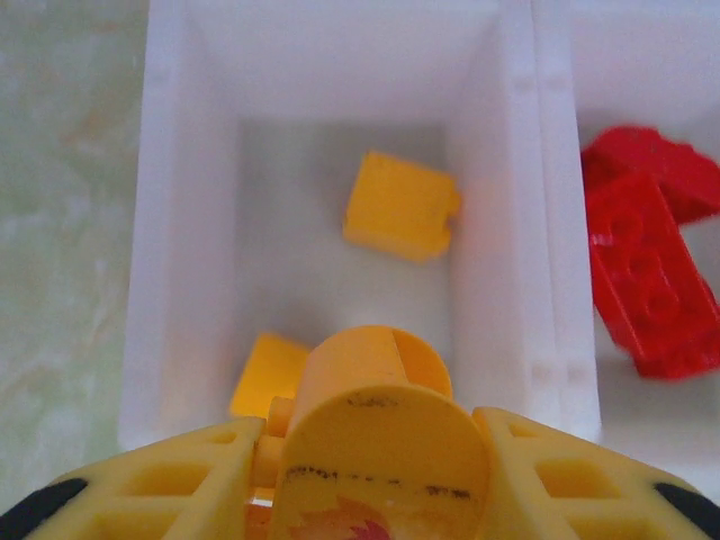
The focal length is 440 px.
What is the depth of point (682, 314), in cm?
16.2
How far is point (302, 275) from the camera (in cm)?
20.1
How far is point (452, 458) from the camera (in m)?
0.068
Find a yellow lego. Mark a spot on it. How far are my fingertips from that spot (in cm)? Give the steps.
Where the fingertips would meet: at (365, 408), depth ≈ 9.5 cm
Yellow lego: at (403, 201), depth ≈ 17.5 cm
Forward = object depth - fingertip depth = 17.5 - 9.5 = 8.0 cm
Right of the fingertips ≈ 1.6 cm
Down from the fingertips ≈ -5.7 cm
Straight-line distance = sqrt(forward^2 + right^2 + down^2) = sqrt(8.0^2 + 1.6^2 + (-5.7)^2) = 10.0 cm
